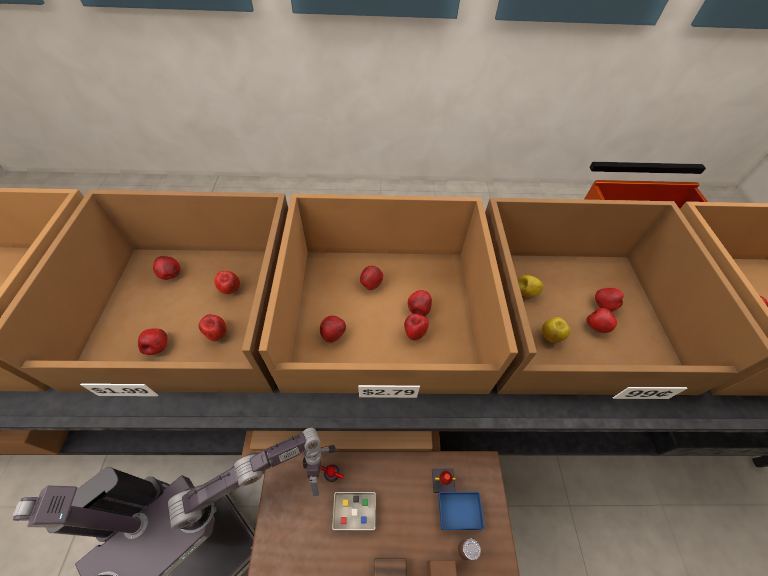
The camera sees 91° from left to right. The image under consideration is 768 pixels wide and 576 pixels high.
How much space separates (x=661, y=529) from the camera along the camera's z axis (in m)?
2.320

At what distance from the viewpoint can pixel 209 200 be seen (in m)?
1.837

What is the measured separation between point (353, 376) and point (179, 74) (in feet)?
10.871

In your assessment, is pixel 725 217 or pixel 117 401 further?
pixel 725 217

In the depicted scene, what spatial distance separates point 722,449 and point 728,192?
11.836 ft

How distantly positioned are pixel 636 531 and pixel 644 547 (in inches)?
3.25

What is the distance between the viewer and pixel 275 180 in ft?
13.639

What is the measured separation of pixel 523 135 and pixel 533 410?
3.076 metres

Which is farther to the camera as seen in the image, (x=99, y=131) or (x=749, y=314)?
(x=99, y=131)

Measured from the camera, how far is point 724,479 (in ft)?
8.199

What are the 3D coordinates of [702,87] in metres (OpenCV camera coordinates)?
(2.903, -1.827, 3.425)

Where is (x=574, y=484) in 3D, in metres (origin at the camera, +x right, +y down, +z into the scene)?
(1.244, 1.283, 2.454)

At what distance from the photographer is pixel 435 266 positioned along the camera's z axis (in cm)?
211.4

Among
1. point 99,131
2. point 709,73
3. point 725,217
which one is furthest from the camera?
point 99,131

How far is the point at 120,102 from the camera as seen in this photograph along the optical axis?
11.505 ft

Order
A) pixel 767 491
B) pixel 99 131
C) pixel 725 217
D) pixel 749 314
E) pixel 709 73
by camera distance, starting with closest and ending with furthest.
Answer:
pixel 749 314, pixel 725 217, pixel 767 491, pixel 709 73, pixel 99 131

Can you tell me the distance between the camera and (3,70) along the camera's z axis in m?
3.273

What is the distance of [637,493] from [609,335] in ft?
4.347

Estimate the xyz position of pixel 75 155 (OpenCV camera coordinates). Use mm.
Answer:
(-3251, -1397, 3960)

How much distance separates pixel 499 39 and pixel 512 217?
206.8 cm

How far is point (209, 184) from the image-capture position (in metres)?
4.084

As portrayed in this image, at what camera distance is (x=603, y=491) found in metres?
2.435

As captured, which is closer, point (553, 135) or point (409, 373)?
point (409, 373)
